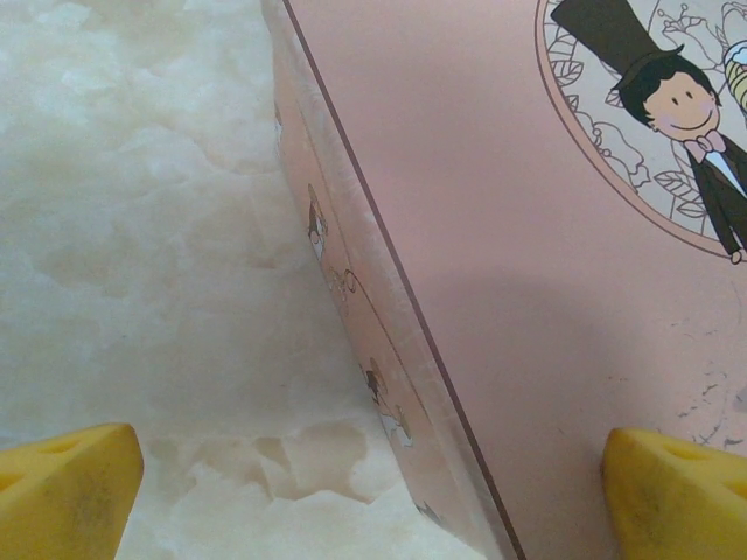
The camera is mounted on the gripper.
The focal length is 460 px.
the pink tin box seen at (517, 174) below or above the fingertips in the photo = above
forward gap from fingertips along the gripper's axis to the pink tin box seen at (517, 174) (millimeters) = 38
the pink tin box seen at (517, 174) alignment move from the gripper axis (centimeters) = right 3.4, up 4.8
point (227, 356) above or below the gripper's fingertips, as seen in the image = above
